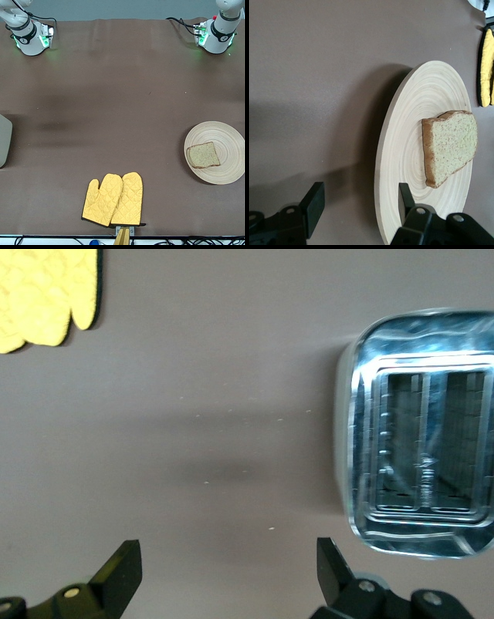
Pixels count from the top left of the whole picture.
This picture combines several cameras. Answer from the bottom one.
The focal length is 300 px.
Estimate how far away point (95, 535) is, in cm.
60.5
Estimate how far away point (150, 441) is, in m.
0.54
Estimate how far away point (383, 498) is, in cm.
31.1
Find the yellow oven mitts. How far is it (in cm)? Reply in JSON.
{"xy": [46, 294], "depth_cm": 51.7}
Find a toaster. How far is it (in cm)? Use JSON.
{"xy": [421, 434], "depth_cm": 29.3}
